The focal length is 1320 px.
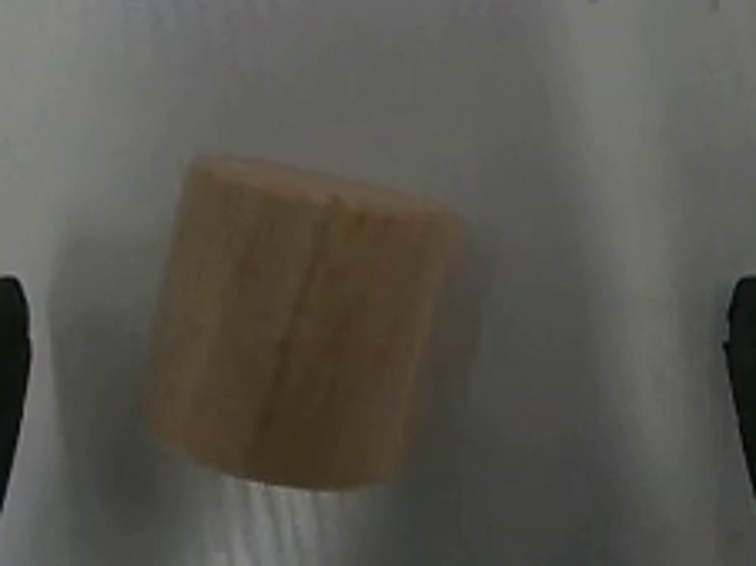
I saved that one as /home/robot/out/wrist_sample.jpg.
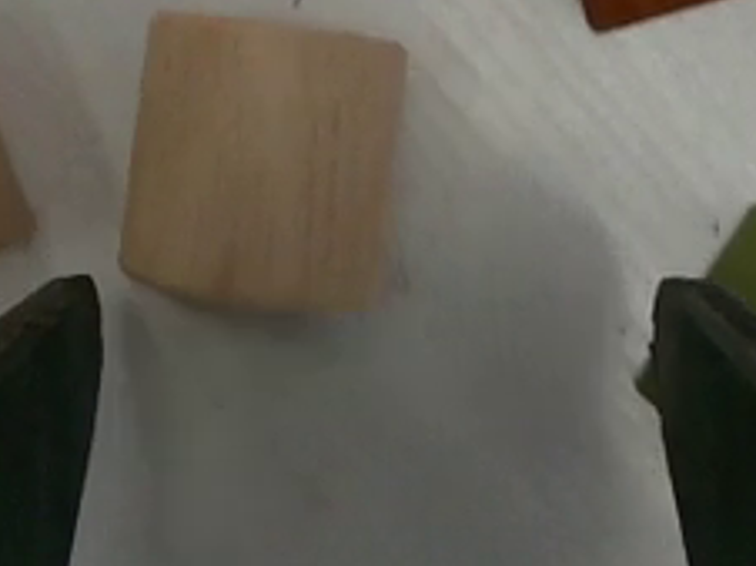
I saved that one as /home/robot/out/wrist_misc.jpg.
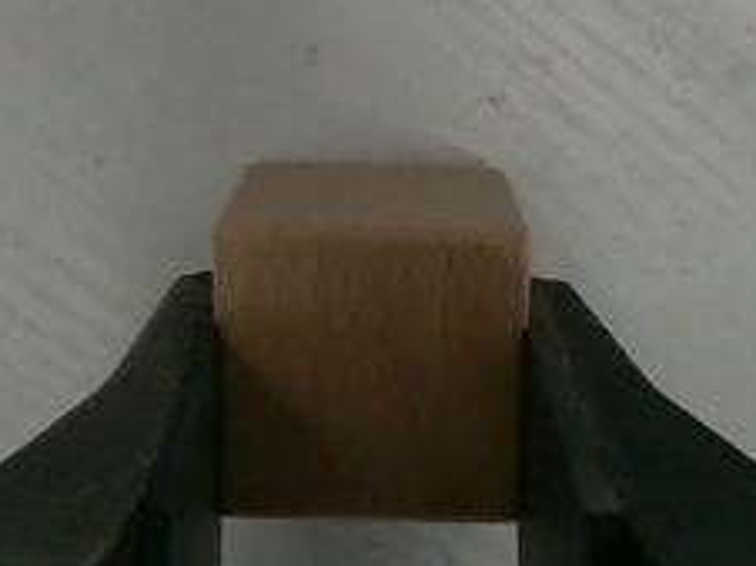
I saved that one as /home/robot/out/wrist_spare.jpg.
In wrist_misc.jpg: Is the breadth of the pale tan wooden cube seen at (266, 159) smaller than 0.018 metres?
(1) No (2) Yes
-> 1
